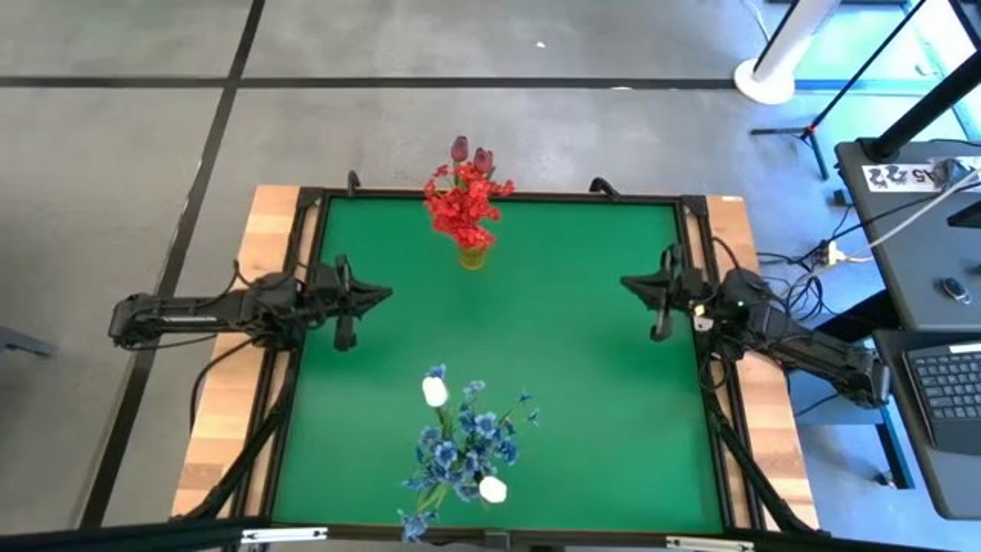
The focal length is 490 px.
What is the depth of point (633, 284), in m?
0.890
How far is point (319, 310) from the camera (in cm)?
87.9
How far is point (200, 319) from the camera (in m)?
0.874
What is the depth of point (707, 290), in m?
0.874
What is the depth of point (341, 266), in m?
0.918
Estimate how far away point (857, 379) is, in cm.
85.6
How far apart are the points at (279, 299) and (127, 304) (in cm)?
34.8
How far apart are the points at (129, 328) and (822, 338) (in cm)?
122.6
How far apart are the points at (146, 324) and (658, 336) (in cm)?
90.8
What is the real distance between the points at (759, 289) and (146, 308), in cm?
104.7
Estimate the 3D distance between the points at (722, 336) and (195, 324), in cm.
99.0
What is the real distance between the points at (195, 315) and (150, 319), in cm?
8.0
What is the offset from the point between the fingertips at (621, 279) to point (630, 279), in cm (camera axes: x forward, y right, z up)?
-0.7, 1.5, 0.0
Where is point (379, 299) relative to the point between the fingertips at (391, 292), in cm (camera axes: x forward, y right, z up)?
-0.9, -2.1, -1.4
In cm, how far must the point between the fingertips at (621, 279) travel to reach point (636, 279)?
2.7
